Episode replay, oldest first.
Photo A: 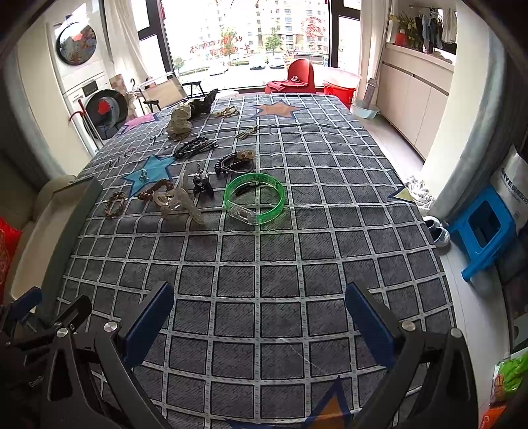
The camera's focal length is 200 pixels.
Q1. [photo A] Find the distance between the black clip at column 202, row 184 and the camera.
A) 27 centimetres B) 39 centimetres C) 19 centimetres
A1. A

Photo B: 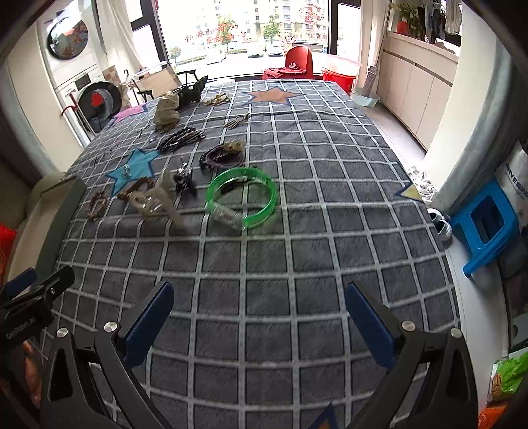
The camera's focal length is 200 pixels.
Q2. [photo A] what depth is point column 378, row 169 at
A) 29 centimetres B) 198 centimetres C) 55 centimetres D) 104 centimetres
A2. A

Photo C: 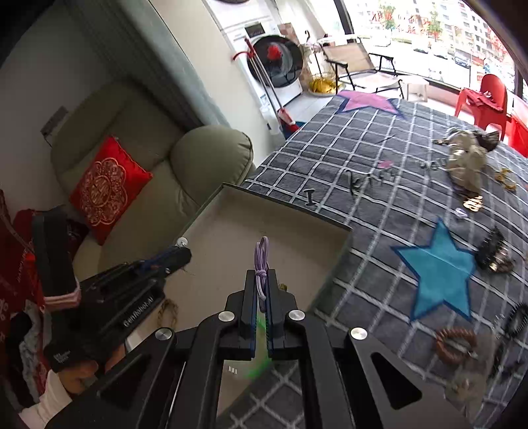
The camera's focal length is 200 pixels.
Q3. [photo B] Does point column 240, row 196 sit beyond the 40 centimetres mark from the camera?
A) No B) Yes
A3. A

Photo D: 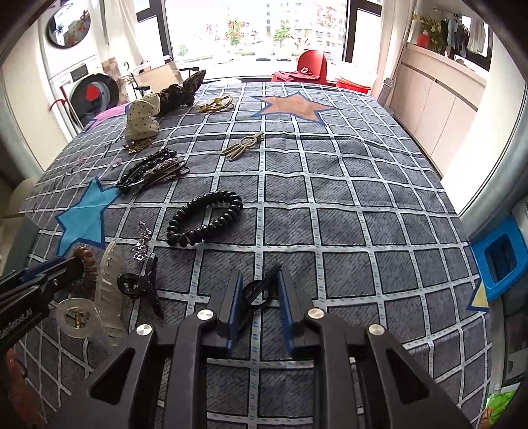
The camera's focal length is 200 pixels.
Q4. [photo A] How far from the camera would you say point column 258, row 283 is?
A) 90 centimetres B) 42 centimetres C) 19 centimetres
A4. C

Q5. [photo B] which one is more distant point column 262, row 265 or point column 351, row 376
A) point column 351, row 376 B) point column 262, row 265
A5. B

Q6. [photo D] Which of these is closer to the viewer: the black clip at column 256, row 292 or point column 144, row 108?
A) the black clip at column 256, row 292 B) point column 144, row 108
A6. A

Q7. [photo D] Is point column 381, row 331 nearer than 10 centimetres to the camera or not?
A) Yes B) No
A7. A

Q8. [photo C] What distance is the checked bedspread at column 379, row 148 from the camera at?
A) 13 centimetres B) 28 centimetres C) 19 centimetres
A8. B

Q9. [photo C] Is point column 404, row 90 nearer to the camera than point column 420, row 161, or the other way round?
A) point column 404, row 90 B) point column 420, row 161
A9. B

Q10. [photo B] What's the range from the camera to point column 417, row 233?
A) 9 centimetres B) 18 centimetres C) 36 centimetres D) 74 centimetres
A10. B

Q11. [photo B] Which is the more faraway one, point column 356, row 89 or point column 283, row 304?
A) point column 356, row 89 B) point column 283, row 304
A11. A

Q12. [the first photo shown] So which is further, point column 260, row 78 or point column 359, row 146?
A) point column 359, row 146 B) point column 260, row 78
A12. B

